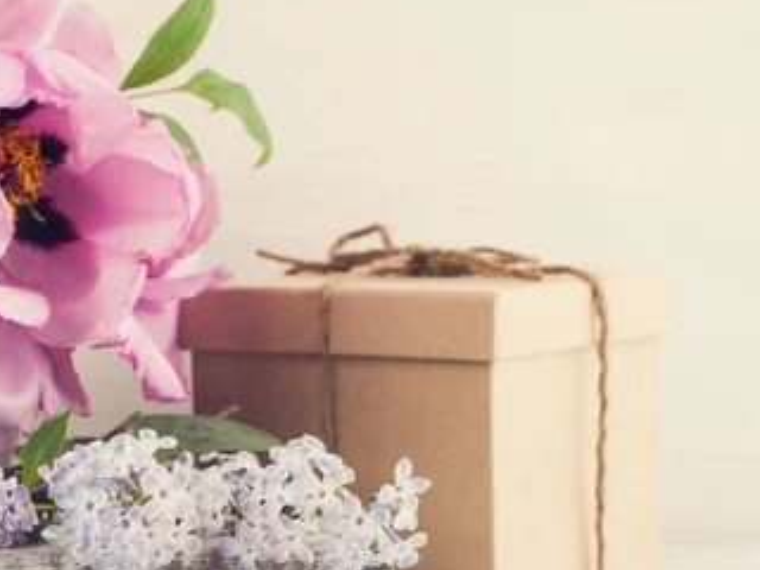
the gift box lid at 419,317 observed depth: 83.4 cm.
